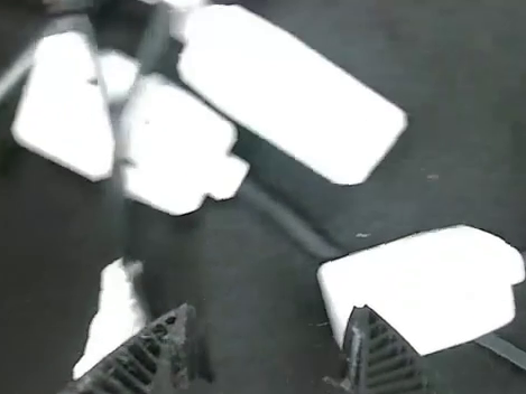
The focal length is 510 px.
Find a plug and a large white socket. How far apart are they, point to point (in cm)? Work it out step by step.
Plug: pixel (174, 146), depth ≈ 13.3 cm
Large white socket: pixel (291, 91), depth ≈ 12.3 cm
Difference in the image plane ≈ 3.1 cm
Depth difference = 13.3 - 12.3 = 1.0 cm
Straight-line distance = sqrt(difference in the image plane^2 + depth difference^2) = sqrt(3.1^2 + 1.0^2) = 3.3 cm
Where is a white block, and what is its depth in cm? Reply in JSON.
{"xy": [422, 287], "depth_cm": 14.1}
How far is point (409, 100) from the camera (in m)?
0.145
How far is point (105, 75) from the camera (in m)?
0.127
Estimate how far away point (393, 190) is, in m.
0.154
